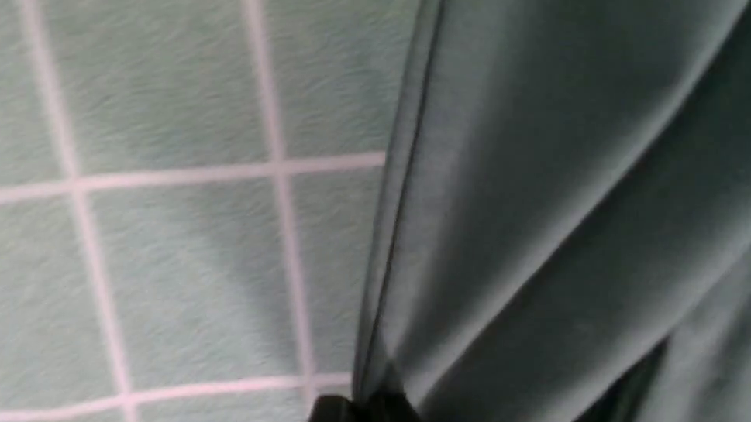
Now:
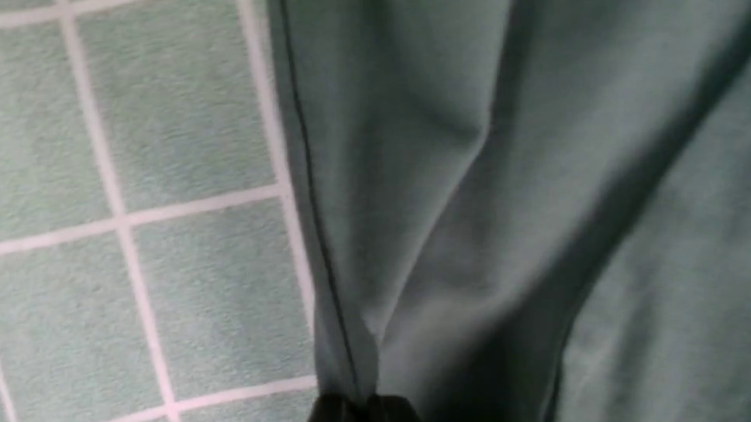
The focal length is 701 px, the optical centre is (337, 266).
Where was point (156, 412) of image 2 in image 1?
[108, 402]
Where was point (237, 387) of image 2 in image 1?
[205, 381]
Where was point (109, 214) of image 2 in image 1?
[60, 174]
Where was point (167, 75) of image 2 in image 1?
[144, 10]
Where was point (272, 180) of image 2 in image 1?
[265, 156]
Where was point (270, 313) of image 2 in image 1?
[249, 304]
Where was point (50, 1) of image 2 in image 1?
out of view
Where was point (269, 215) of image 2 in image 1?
[258, 197]
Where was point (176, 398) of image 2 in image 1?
[132, 388]
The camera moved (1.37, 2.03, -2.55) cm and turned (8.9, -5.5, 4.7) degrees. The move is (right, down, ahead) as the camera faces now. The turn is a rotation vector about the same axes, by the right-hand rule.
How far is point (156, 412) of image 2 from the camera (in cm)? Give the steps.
In image 1: (108, 402)
Lens distortion: small
With the camera's turn undone = (108, 402) rotated by (-8.9, 5.5, -4.7) degrees = (188, 531)
Shift in y = 531 - 412 = 119 px
Pixels from centre = 531 - 266 = 265 px
Depth = (focal length × move down - pixels from centre × move ahead) / shift = (701 × 2.03 - 265 × (-2.55)) / 119 = (1423.03 - (-675.75)) / 119 = 2098.78 / 119 = 17.6 cm
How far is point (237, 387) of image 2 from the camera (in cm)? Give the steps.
In image 1: (205, 381)
Lens distortion: small
With the camera's turn undone = (205, 381) rotated by (-8.9, 5.5, -4.7) degrees = (285, 502)
Shift in y = 502 - 387 = 115 px
Pixels from centre = 502 - 266 = 236 px
Depth = (focal length × move down - pixels from centre × move ahead) / shift = (701 × 2.03 - 236 × (-2.55)) / 115 = (1423.03 - (-601.8)) / 115 = 2024.83 / 115 = 17.6 cm
